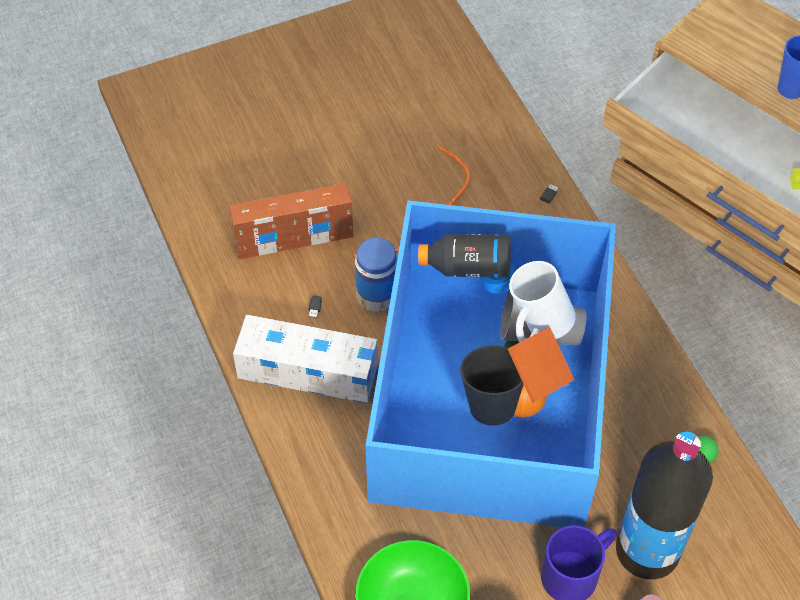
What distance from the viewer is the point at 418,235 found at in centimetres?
208.6

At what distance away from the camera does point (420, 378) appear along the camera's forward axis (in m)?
2.060

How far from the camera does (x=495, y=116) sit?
7.677 feet

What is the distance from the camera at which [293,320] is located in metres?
2.118

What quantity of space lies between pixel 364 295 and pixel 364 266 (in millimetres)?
72

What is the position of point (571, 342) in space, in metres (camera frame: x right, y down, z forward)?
(0.247, 0.061, 2.024)

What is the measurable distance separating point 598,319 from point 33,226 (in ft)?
4.848

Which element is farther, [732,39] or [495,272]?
[732,39]

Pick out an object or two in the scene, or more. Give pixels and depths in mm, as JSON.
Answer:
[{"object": "box", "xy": [292, 221], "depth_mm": 2131}, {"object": "bottle", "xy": [469, 255], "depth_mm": 1980}]

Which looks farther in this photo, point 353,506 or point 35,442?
point 35,442

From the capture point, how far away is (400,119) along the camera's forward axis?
233.6cm

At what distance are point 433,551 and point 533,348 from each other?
11.92 inches

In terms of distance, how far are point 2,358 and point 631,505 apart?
1.529 meters

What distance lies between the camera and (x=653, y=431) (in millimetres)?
2016

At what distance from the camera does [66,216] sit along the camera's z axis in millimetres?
3043

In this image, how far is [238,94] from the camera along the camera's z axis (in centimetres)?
236.5

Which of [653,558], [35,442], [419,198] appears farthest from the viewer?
[35,442]

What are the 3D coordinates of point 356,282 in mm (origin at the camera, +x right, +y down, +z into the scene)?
(-65, -26, 2094)
